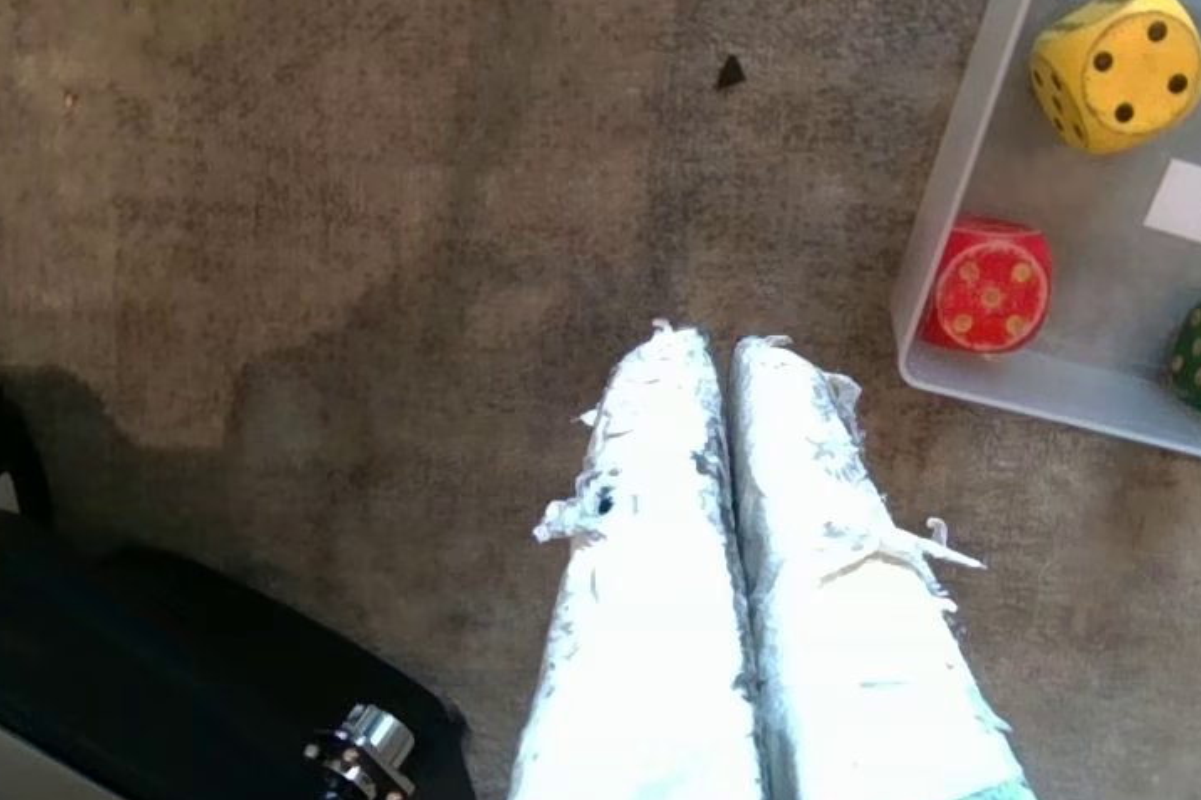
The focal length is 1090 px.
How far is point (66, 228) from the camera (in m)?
0.49
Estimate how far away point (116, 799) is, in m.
0.31
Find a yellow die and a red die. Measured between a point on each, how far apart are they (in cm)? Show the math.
Yellow die: pixel (1119, 69), depth: about 40.5 cm
Red die: pixel (990, 287), depth: about 43.6 cm
Gap across the image: about 8.7 cm
Depth gap = 43.6 - 40.5 = 3.1 cm
Straight-line distance = sqrt(gap across the image^2 + depth gap^2) = sqrt(8.7^2 + 3.1^2) = 9.2 cm
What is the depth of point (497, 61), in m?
0.46
